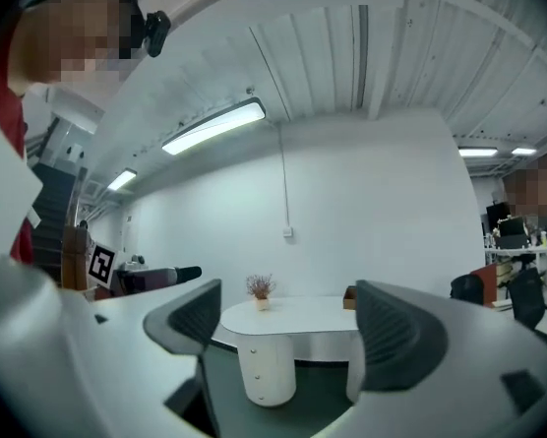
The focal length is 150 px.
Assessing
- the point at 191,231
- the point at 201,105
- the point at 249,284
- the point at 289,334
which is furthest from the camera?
the point at 191,231

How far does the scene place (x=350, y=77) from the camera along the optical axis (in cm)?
91.6

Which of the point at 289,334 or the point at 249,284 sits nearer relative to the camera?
the point at 289,334

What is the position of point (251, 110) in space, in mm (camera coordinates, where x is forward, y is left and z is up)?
(991, 183, 839)

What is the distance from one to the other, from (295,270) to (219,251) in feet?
2.751

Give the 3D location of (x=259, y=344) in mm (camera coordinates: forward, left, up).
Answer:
(751, 93, -750)

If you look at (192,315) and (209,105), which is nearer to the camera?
(192,315)

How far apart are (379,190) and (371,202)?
0.136 meters

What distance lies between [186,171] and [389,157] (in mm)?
2609

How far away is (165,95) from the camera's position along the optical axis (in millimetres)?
1012

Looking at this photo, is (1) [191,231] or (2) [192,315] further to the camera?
(1) [191,231]

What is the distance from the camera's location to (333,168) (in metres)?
1.294

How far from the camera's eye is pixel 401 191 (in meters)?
1.039

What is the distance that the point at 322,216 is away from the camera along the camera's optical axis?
126.9cm

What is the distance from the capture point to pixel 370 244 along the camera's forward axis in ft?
3.572

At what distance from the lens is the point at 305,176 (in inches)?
54.29

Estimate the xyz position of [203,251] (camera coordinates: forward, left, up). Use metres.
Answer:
(1.666, 0.825, -0.387)

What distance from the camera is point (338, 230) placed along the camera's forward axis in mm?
1199

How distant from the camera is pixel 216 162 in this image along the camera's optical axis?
6.011 feet

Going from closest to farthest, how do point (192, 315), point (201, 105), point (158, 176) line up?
point (192, 315)
point (201, 105)
point (158, 176)

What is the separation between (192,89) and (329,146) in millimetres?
1456

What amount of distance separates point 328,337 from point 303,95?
7.321 feet

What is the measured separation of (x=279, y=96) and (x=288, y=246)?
1466mm
